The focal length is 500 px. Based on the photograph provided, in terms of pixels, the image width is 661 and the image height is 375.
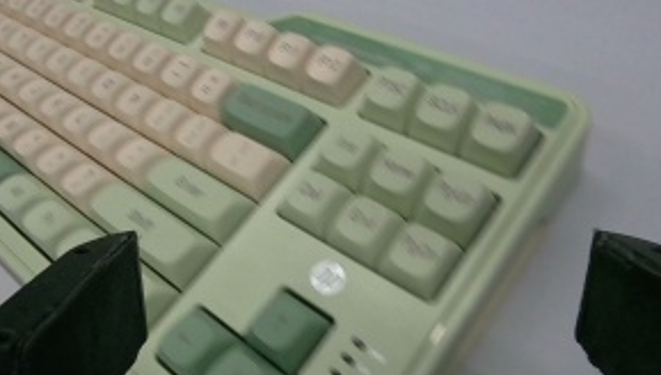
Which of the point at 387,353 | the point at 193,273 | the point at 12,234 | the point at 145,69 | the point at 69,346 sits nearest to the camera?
the point at 69,346

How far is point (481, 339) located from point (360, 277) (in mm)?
45

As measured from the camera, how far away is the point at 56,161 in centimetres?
18.6

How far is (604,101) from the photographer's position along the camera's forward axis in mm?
201

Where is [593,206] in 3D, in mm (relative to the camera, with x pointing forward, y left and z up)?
(173, -90, -7)

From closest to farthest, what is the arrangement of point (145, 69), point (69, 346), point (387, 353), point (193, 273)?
point (69, 346), point (387, 353), point (193, 273), point (145, 69)

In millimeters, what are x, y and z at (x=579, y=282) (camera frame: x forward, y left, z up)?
(157, -79, -30)

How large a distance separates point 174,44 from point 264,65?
0.054 m

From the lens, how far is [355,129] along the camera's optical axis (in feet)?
0.535

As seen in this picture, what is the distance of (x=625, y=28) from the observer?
22.5 cm

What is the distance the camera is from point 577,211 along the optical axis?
173 millimetres

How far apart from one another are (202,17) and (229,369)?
159 millimetres

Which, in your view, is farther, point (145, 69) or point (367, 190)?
point (145, 69)

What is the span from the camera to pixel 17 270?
0.166 meters

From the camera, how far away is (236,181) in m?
0.165

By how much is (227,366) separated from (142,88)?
124 millimetres

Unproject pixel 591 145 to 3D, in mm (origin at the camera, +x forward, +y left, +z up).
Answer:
(190, -97, 16)

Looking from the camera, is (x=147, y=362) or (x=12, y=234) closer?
(x=147, y=362)

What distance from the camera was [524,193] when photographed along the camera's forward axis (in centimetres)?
14.8

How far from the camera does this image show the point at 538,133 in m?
0.156

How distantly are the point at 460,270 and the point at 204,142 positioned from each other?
0.319ft

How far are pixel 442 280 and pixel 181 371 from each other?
7.5cm

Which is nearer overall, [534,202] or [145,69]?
[534,202]
